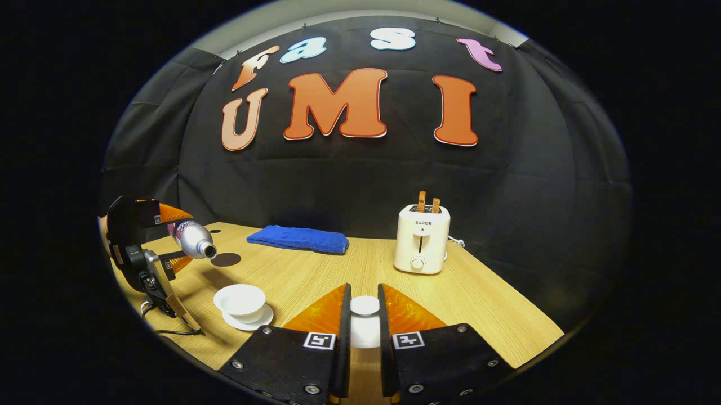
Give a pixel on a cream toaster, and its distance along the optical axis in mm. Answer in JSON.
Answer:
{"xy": [421, 239], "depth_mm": 381}

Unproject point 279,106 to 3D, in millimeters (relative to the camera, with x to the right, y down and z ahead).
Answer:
(-338, -465, 566)

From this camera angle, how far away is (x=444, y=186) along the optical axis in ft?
1.813

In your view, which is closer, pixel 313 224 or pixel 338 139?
pixel 338 139

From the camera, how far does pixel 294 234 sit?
642 mm

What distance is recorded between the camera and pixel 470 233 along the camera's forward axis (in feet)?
1.878

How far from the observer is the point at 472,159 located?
49.5cm

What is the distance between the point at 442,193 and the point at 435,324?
21.51 inches

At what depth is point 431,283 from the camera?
35.5 centimetres

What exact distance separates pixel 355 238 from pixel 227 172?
0.727 m

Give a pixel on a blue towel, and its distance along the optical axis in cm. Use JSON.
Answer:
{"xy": [298, 240], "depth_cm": 59.0}

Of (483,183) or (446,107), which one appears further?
(483,183)

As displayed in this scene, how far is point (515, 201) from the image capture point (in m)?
0.485

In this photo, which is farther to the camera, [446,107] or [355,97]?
[355,97]

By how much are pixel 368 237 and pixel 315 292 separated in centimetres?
37.8

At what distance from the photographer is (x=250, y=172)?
0.672 metres

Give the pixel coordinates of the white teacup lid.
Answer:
[365, 305]

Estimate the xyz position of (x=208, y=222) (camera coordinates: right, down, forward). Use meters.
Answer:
(-0.901, 0.102, 0.763)

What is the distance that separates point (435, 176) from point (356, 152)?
0.276 m

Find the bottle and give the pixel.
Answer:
(192, 239)

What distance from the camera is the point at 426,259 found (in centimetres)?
38.3
